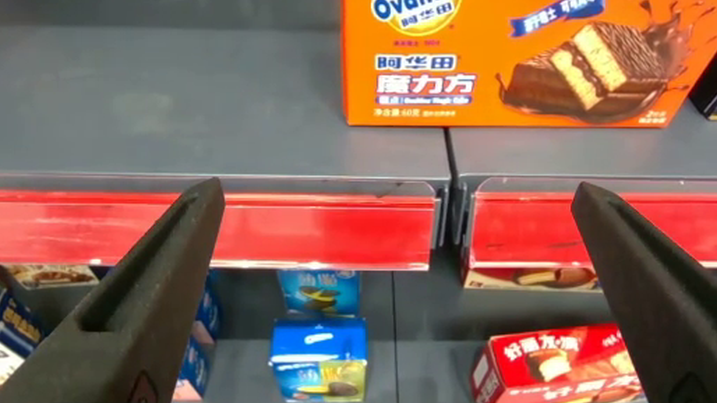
Straight-line distance, pixel (239,290) to the orange box near (525,42): 53 cm.
In this image, the depth of the orange box near (525,42) is roughly 21 cm.
The real-world distance between pixel (360,322) and pixel (580,89) is approximately 33 cm.
